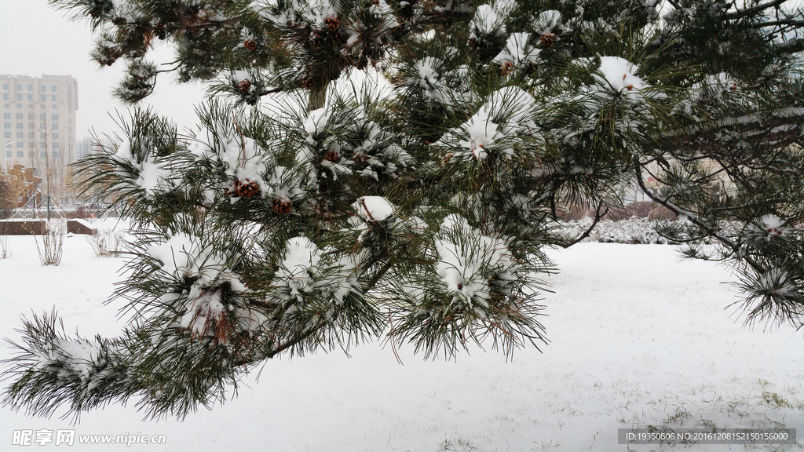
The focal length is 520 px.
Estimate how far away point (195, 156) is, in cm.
110.8
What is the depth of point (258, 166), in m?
1.115
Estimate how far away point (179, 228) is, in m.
1.090
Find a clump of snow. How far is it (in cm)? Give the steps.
Position in the image: (494, 126)
Endpoints: (449, 153), (534, 102)
Size in the image = sqrt((534 - 449)^2 + (153 - 102)^2) = 99 px
True size ≈ 20.0 cm
Distance from the camera = focal length * true size / size in the image = 520 * 20.0 / 99 = 105.1 cm
